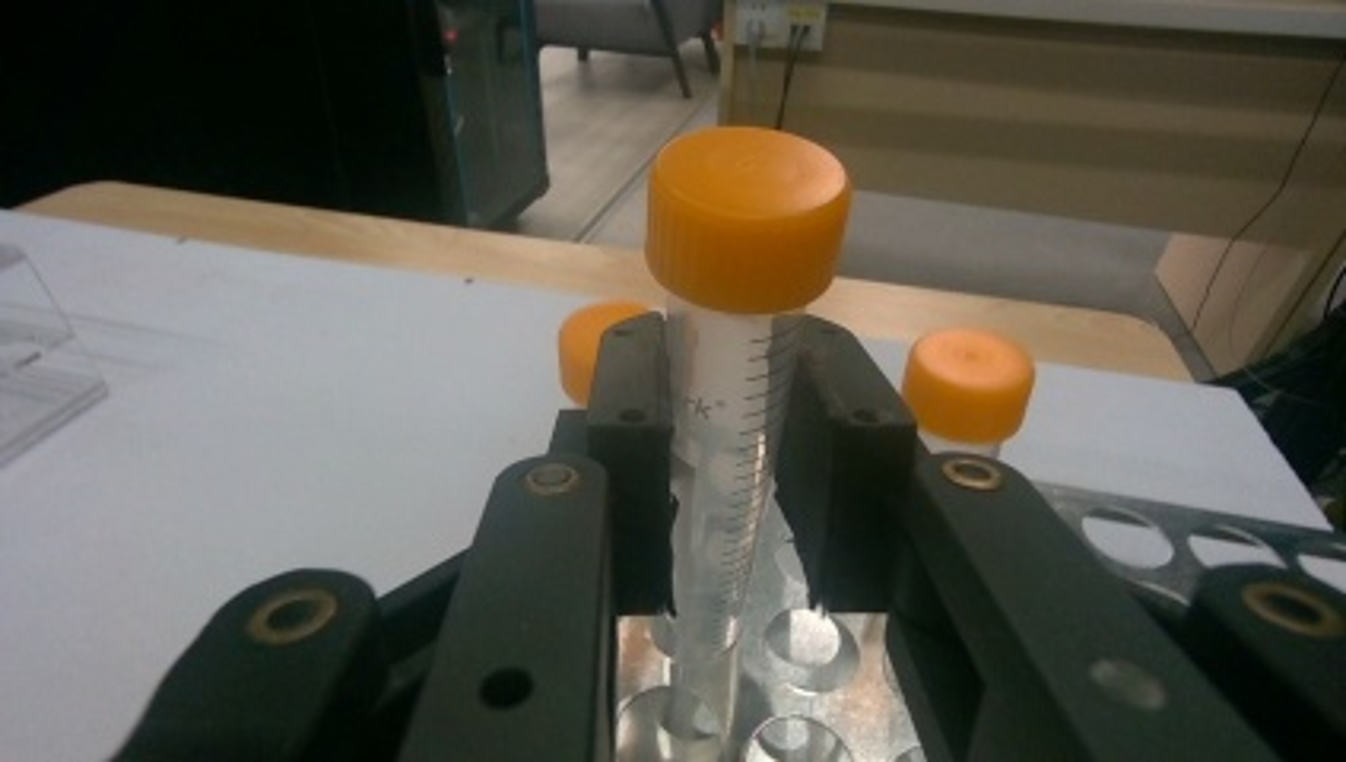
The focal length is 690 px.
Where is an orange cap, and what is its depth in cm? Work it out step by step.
Location: (750, 188)
Edge pixels: (648, 213), (841, 227)
Size in pixels = sqrt((841 - 648)**2 + (227 - 213)**2) = 194 px
Actual size ~ 1.9 cm
Depth = focal length * actual size / size in pixels = 690 * 1.9 / 194 = 6.8 cm
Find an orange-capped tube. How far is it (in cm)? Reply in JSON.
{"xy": [582, 331], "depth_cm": 12.5}
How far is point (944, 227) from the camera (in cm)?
210.8
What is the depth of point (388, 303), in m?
0.378
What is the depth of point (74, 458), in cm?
27.7
